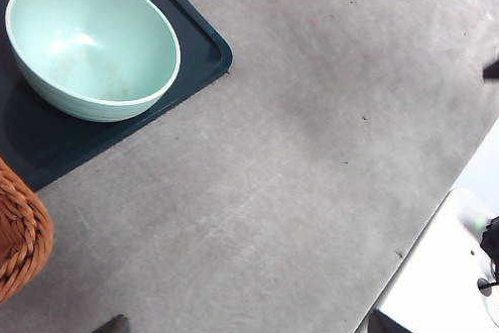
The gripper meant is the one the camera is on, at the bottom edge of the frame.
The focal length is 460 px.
For a straight-on approach to the bowl at (92, 42), what lateral and vertical repositioning does the gripper need first? Round it. Write numbers in words.
Left fourteen centimetres; up seven centimetres.
How far forward of the tool tip is the bowl at (92, 42), along the tool axis? Round it. Write numbers in words.
Thirty-one centimetres.
